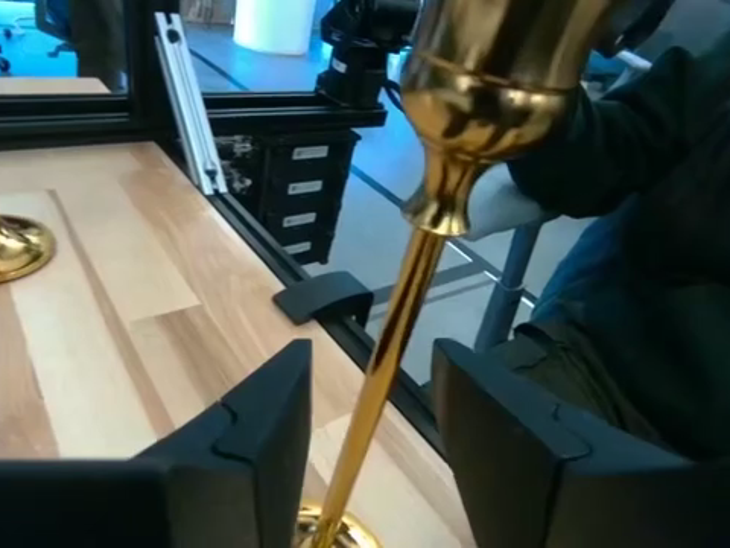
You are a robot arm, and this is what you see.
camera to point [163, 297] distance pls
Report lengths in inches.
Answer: Estimated at 11.2 in.
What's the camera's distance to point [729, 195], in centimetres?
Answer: Roughly 51.6 cm from the viewpoint.
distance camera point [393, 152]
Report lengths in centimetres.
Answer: Looks like 324.6 cm.
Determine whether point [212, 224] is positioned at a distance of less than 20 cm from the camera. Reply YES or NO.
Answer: NO
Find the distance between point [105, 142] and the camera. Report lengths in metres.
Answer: It's about 0.444 m away.
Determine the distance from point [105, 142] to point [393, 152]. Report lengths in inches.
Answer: Somewhere around 114.6 in.
